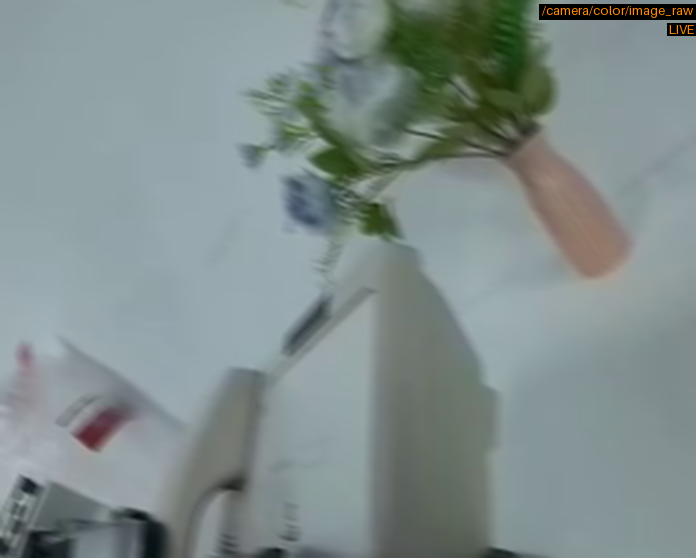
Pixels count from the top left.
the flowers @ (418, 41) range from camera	214 mm
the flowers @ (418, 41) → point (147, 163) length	453 mm
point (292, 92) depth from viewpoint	303 mm
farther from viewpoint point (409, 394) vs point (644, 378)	Point (644, 378)
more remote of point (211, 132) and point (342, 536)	Point (211, 132)
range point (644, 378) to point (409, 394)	195 mm
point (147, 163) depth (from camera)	532 mm
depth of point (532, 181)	289 mm
